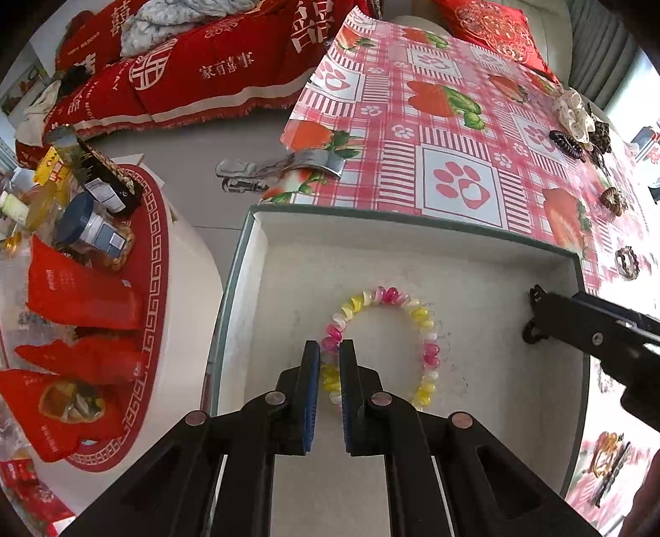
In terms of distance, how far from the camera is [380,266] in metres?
0.140

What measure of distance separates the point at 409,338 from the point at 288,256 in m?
0.080

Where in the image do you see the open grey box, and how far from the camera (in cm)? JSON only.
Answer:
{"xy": [412, 230], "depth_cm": 12.6}

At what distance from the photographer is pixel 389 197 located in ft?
0.550

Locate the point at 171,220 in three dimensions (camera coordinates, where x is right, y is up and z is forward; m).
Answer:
(-0.299, 0.093, 0.417)

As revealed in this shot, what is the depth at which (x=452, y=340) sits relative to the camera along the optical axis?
0.412ft

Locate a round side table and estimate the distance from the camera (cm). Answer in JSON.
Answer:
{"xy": [156, 288], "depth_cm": 35.6}

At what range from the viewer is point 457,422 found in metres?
0.060

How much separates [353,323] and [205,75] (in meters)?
1.044

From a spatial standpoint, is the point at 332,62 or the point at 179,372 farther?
the point at 179,372

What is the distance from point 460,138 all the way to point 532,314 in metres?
0.158

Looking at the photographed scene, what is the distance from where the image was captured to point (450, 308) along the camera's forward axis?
0.132 m

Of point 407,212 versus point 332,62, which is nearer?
point 407,212

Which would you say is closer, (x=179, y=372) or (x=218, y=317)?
(x=218, y=317)

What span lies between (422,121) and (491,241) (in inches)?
5.41

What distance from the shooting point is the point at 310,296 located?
0.138 meters

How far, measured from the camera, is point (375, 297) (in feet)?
0.436

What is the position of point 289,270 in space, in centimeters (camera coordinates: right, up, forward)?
(-2.2, -0.1, 14.4)

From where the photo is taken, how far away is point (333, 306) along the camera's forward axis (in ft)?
0.445
